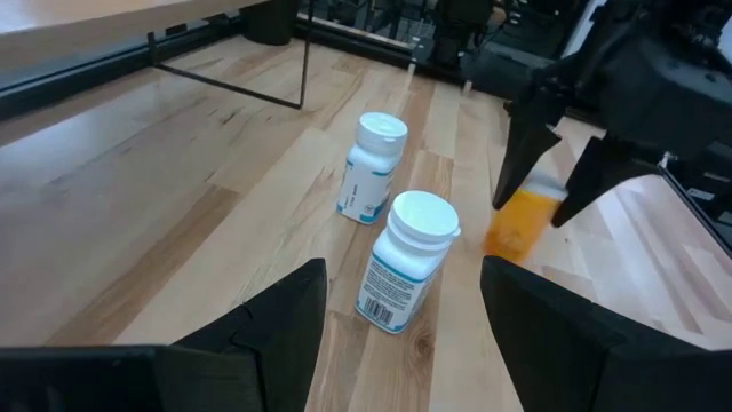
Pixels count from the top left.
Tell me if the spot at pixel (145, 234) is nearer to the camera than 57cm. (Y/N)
Y

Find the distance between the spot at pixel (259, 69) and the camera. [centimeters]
54.5cm

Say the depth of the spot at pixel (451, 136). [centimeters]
50.0cm

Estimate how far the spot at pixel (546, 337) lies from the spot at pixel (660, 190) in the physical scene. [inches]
22.7in

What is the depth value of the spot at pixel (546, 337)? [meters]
0.074m

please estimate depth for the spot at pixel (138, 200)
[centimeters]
28.5cm

